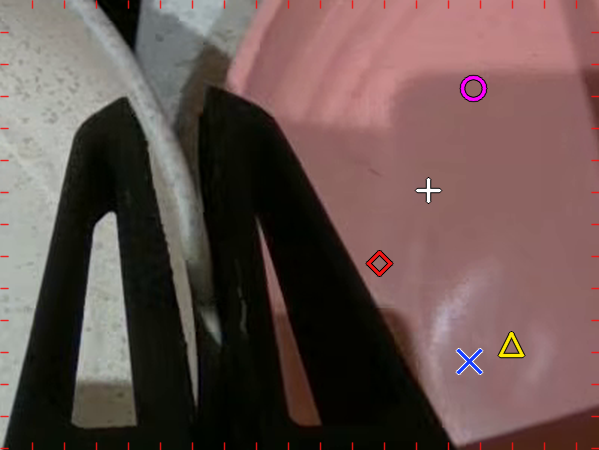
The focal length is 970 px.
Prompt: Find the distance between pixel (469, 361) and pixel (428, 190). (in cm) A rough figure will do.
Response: 3 cm

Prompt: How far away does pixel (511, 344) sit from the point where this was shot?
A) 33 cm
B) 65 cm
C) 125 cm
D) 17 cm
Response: D) 17 cm

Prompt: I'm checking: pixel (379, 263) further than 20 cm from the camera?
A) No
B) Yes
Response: A) No

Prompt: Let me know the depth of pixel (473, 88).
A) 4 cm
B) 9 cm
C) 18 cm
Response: C) 18 cm

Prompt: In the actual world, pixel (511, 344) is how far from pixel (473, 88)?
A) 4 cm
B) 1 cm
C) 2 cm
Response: A) 4 cm

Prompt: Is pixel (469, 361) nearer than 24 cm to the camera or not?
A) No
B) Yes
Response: B) Yes

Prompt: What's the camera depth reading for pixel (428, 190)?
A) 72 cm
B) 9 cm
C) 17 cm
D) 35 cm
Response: C) 17 cm

